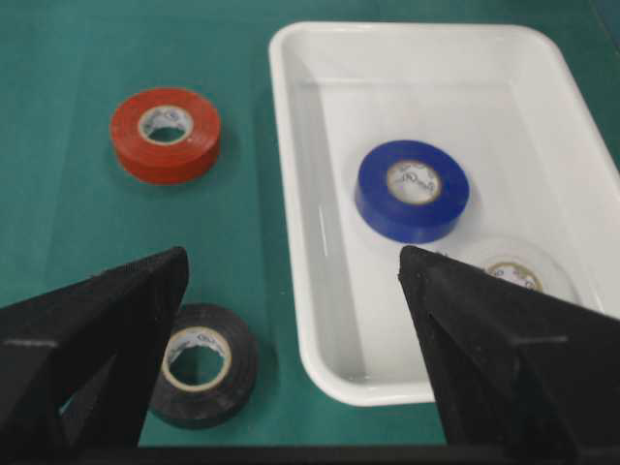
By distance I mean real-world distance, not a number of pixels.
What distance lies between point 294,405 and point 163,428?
70 mm

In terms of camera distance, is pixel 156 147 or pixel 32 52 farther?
pixel 32 52

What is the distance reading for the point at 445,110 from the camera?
47.5 cm

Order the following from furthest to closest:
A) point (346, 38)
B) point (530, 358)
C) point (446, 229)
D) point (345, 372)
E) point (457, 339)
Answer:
point (346, 38) → point (446, 229) → point (345, 372) → point (457, 339) → point (530, 358)

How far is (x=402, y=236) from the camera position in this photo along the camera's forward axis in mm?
395

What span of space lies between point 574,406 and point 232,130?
15.27 inches

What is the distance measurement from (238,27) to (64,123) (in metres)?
0.16

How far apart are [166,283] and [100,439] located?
3.6 cm

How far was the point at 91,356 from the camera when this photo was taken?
0.331ft

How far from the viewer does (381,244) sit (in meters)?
0.40

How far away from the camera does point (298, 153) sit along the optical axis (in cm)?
40.1

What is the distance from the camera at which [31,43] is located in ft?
1.55

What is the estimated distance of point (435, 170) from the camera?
413 mm

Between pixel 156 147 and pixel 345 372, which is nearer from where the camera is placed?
pixel 345 372

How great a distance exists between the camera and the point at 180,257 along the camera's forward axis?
0.15m

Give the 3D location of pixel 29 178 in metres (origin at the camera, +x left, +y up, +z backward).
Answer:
(0.178, 0.041, -0.403)

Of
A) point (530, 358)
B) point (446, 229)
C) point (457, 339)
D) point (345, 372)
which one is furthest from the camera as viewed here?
point (446, 229)

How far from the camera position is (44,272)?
367mm

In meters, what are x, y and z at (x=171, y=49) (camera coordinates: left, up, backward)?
(0.104, 0.148, -0.483)

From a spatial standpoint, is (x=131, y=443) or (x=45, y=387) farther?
(x=131, y=443)

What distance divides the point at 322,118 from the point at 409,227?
118mm

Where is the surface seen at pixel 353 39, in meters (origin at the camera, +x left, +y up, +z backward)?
(-0.033, 0.148, -0.457)

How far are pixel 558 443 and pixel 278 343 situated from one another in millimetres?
284
